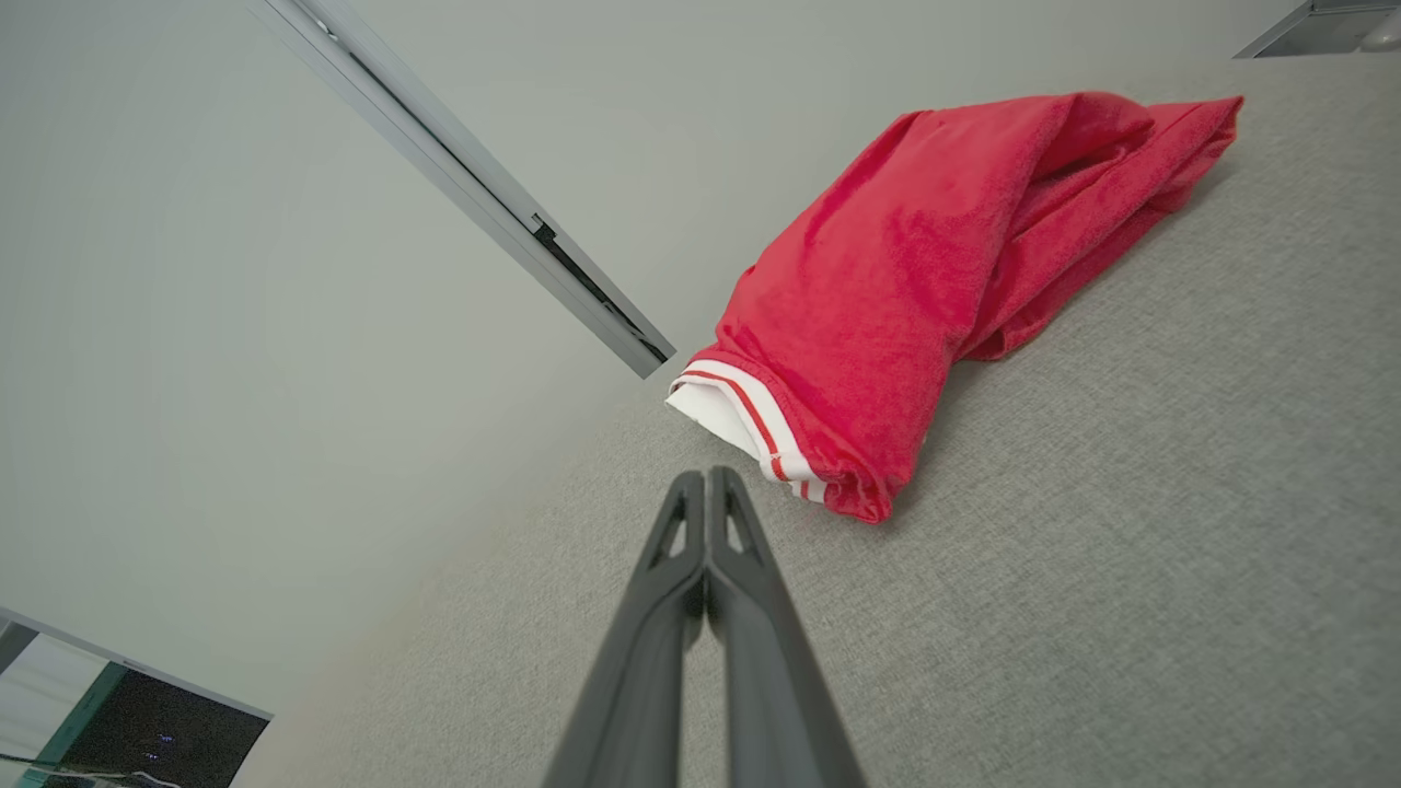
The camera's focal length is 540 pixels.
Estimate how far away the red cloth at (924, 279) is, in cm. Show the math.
Actual size ≈ 18.6 cm
Opposite edges: (761, 452), (1101, 93)
Size in the image = sqrt((1101 - 761)^2 + (452 - 93)^2) = 494 px
Distance from the camera = focal length * actual size / size in the image = 540 * 18.6 / 494 = 20.3 cm
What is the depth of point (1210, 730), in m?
0.117
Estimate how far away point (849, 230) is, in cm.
22.6
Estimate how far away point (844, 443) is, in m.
0.189
